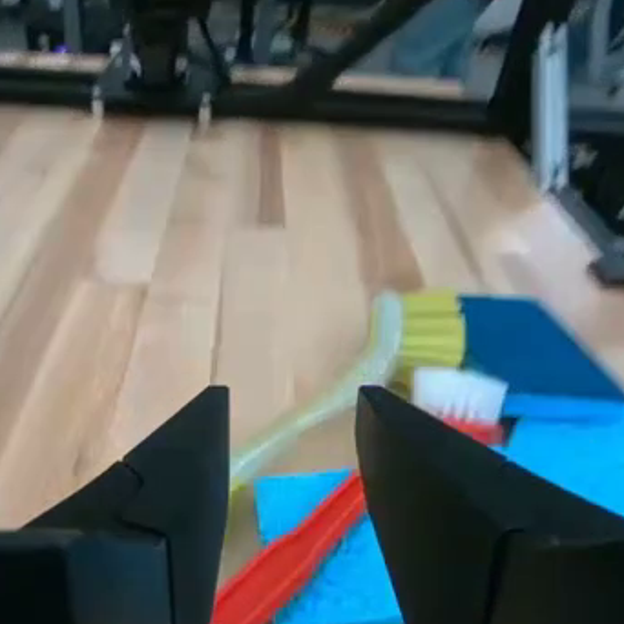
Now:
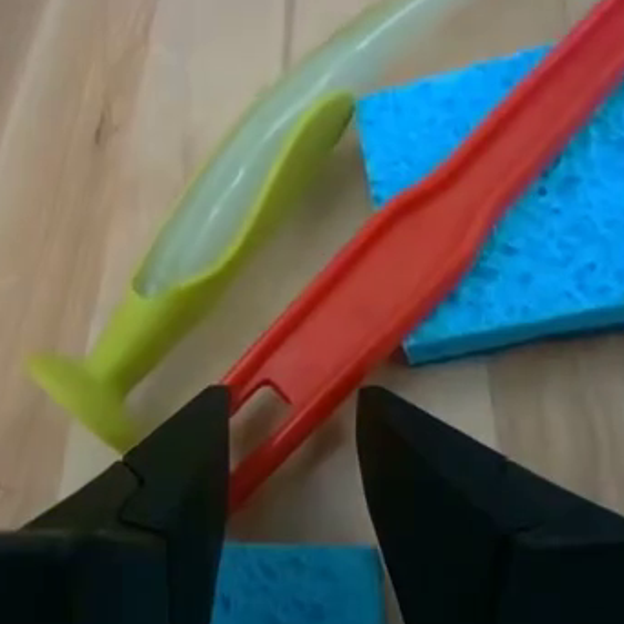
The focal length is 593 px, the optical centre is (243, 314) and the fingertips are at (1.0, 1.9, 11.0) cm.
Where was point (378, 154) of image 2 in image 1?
[265, 515]
